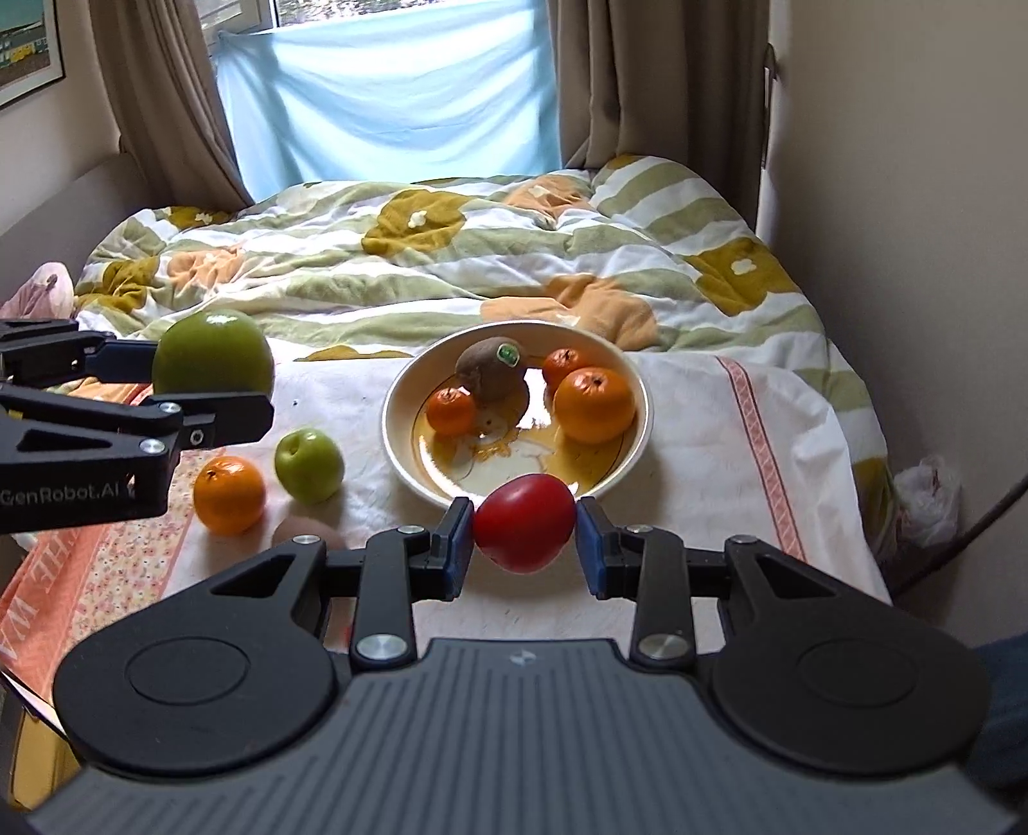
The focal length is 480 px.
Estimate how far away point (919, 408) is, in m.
0.640
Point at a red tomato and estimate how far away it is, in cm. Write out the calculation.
Position in the image: (526, 520)
Edges: (494, 561), (559, 479)
Apparent size = √((559 − 494)² + (561 − 479)²) = 105 px
Physical size ≈ 3.1 cm
Distance from the camera = focal length × physical size ÷ apparent size = 480 × 3.1 ÷ 105 = 14.2 cm
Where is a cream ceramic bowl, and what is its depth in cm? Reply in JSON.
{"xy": [423, 375], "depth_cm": 39.1}
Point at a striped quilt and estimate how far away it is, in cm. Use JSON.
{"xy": [633, 253], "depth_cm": 83.9}
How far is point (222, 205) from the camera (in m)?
1.364
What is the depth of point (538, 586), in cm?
27.8
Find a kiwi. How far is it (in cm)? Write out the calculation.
Position in the image: (490, 369)
Edges: (463, 386), (522, 350)
Apparent size = √((522 − 463)² + (386 − 350)²) = 69 px
Physical size ≈ 5.5 cm
Distance from the camera = focal length × physical size ÷ apparent size = 480 × 5.5 ÷ 69 = 38.3 cm
